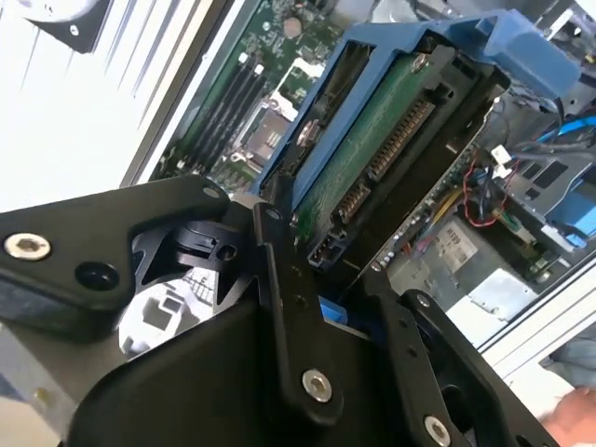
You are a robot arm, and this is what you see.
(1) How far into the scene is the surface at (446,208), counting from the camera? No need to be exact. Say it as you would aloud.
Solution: forty-two centimetres
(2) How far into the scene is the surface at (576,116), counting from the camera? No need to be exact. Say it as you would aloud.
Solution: thirty-five centimetres
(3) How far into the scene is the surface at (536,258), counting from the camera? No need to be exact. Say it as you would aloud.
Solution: forty centimetres
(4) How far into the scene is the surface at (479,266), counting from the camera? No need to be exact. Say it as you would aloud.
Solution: thirty-nine centimetres
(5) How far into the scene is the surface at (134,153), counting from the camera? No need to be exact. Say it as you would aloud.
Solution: thirty-two centimetres
